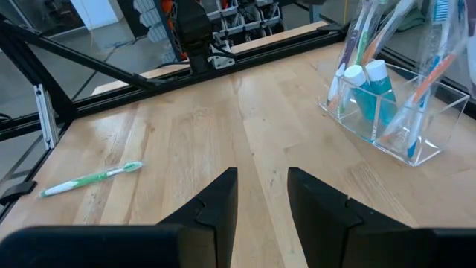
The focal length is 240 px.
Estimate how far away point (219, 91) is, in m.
0.55
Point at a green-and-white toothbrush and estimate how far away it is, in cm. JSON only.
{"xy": [86, 179], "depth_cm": 40.6}
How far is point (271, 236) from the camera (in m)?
0.27
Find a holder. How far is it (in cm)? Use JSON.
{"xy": [370, 110], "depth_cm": 31.6}
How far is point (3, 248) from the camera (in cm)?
3.6
